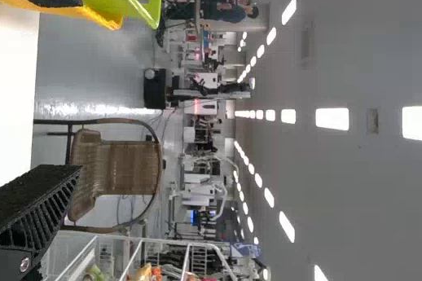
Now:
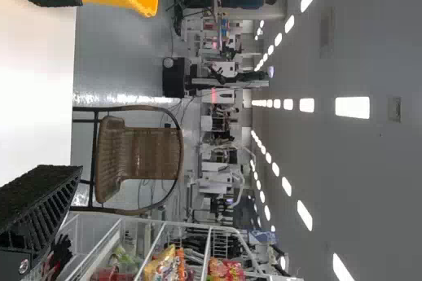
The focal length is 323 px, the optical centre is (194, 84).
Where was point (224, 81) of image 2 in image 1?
[206, 92]
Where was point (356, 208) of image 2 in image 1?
[337, 220]
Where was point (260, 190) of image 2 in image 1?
[243, 201]
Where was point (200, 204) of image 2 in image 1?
[183, 216]
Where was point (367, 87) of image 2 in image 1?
[346, 99]
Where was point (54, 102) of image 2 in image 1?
[11, 119]
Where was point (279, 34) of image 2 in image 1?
[262, 46]
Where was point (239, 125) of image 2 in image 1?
[222, 136]
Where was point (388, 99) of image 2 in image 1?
[366, 111]
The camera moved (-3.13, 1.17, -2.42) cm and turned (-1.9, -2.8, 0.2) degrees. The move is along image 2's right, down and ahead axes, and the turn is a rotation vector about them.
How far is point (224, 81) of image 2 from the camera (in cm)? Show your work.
In image 1: (206, 92)
Lens distortion: small
Corrected for the turn = (206, 92) rotated by (1.9, 2.8, -0.2) degrees = (222, 81)
Shift in x = 222 − 224 = -2 px, too small to triangulate
Depth by eye ≈ 468.8 cm
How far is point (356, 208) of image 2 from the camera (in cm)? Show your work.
In image 1: (337, 220)
Lens distortion: small
Corrected for the turn = (337, 220) rotated by (1.9, 2.8, -0.2) degrees = (355, 210)
Shift in y = 210 − 208 = 2 px, too small to triangulate
Depth by eye ≈ 418.7 cm
